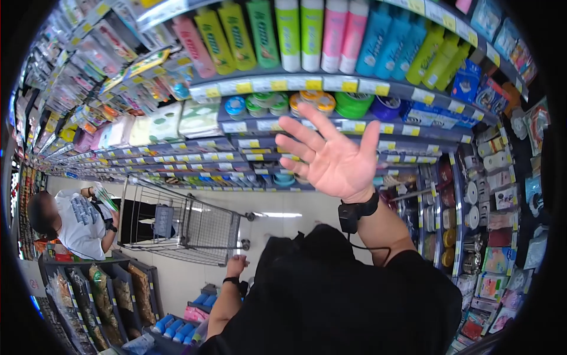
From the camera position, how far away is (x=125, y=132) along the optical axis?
699 mm

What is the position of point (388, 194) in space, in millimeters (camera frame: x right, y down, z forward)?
(928, 201, 1324)

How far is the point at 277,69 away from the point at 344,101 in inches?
9.45

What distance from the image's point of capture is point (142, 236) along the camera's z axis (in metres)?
1.29

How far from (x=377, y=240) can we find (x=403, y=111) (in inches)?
18.01

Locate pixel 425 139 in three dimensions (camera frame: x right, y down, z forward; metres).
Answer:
(0.741, -0.154, 0.686)

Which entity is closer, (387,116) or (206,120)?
(387,116)

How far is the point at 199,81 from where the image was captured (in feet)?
1.30

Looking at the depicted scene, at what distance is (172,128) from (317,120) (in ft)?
2.19

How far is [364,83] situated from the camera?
0.37 m

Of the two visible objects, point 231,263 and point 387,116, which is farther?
point 231,263

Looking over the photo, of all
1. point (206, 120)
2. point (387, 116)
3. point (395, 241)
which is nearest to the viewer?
point (395, 241)

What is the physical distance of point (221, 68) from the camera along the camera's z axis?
37.5 cm

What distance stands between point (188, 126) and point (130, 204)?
0.77m

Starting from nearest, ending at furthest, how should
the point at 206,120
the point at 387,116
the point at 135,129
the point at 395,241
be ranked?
the point at 395,241, the point at 387,116, the point at 206,120, the point at 135,129

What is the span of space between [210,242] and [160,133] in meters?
0.94

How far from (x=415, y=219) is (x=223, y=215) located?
5.342 feet

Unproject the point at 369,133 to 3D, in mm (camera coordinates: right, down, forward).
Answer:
(124, -51, 222)

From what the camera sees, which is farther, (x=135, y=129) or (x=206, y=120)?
(x=135, y=129)

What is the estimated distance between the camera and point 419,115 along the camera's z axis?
472mm

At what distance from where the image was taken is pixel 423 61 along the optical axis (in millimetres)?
265

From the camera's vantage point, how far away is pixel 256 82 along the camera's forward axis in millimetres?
392

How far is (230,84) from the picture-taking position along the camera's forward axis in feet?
1.31
